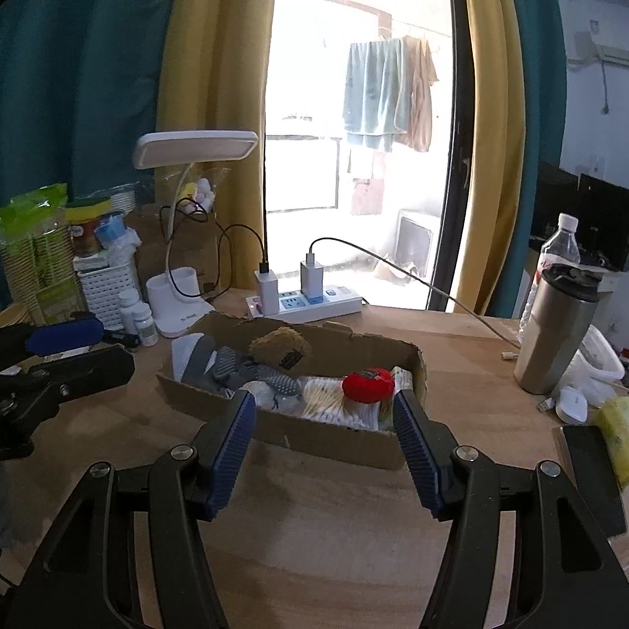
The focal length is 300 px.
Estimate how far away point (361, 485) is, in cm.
24.2
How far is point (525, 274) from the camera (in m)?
1.025
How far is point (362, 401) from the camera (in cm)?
26.3
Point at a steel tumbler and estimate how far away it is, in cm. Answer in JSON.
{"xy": [556, 329], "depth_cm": 27.7}
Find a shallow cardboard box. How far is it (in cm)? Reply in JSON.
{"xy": [328, 439], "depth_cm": 23.9}
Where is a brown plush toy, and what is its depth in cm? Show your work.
Location: (281, 344)
Edges: (274, 368), (290, 328)
Span in pixels = sqrt((290 - 274)^2 + (368 - 328)^2) = 43 px
True span ≈ 4.7 cm
Distance from the camera = focal length * true span / span in pixels = 300 * 4.7 / 43 = 32.8 cm
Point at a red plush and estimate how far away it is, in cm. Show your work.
Location: (368, 385)
Edges: (343, 392), (394, 381)
Span in pixels = sqrt((394 - 343)^2 + (392 - 381)^2) = 52 px
True span ≈ 4.9 cm
Distance from the camera = focal length * true span / span in pixels = 300 * 4.9 / 52 = 28.3 cm
